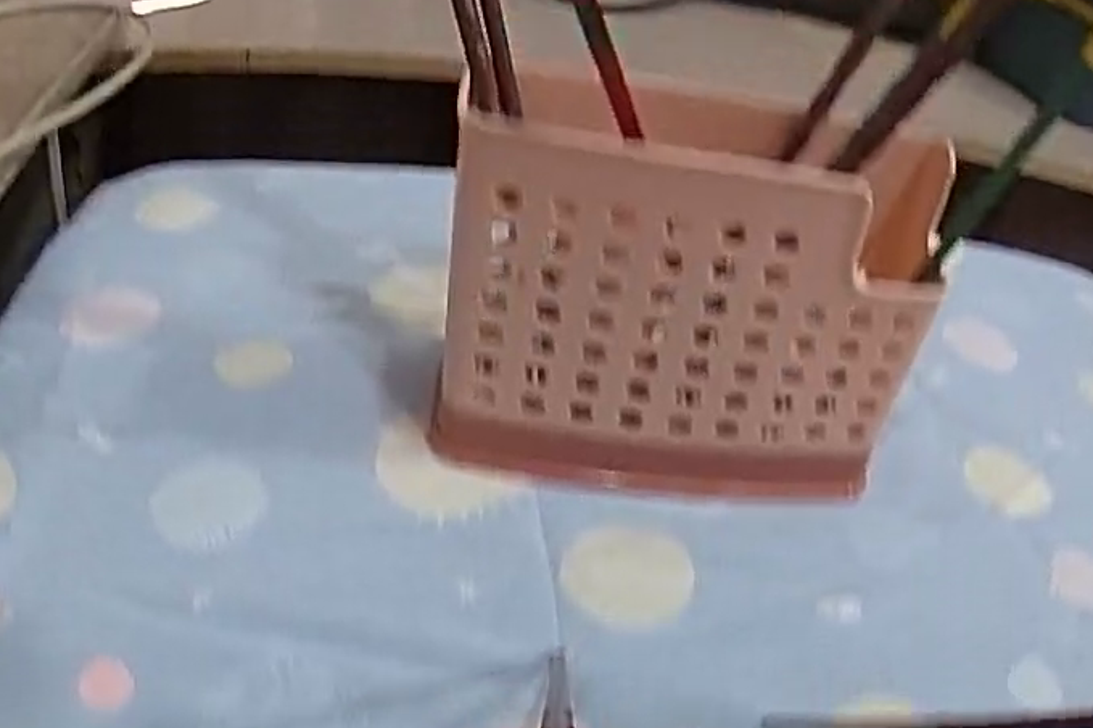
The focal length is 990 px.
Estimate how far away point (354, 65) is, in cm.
59.8
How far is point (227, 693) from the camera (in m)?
0.307
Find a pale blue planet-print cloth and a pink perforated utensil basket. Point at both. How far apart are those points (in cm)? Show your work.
Pale blue planet-print cloth: pixel (189, 645), depth ~ 31.7 cm
Pink perforated utensil basket: pixel (672, 318), depth ~ 34.4 cm
Gap in the image plane ~ 20.0 cm
Depth gap = 34.4 - 31.7 = 2.7 cm
Total distance = sqrt(gap in the image plane**2 + depth gap**2) = sqrt(20.0**2 + 2.7**2) = 20.2 cm
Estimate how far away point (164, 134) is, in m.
0.660
